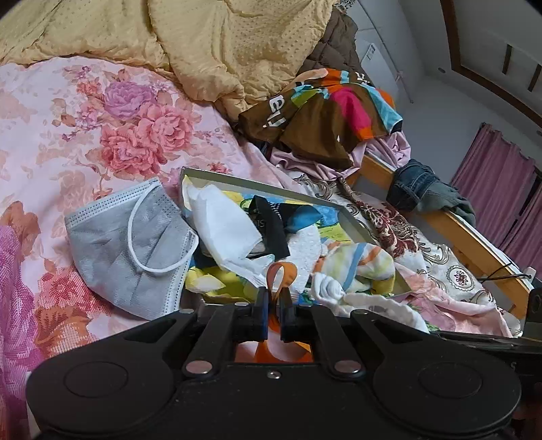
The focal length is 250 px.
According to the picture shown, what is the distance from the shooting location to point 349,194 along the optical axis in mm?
574

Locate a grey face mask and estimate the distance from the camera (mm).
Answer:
[129, 244], 153 mm

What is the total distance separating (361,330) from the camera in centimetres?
7.9

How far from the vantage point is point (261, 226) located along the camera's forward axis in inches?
11.47

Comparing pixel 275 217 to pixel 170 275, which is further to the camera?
pixel 275 217

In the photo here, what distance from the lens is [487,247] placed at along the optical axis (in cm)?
46.8

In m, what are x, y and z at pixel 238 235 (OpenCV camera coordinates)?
(-0.035, 0.002, 0.252)

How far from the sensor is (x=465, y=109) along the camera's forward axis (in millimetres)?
2050

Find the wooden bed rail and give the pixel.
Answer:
(467, 244)

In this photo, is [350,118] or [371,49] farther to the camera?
[371,49]

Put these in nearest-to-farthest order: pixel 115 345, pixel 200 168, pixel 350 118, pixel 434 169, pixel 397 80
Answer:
pixel 115 345
pixel 200 168
pixel 350 118
pixel 397 80
pixel 434 169

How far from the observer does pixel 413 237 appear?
479 mm

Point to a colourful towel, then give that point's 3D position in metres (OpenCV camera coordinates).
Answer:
[332, 108], at (0.153, -0.327, 0.596)

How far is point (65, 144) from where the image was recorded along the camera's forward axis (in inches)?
9.79

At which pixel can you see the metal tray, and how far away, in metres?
[355,226], 0.496 metres

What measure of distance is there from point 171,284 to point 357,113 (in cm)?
63.2

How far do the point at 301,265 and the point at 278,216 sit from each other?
0.214ft

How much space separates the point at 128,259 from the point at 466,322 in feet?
1.797

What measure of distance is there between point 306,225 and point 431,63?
306.7 cm

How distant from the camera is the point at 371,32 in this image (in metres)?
1.354

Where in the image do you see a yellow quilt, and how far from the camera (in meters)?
(220,44), 0.664 meters

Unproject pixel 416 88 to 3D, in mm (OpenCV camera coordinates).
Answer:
(1699, -1731, 2317)
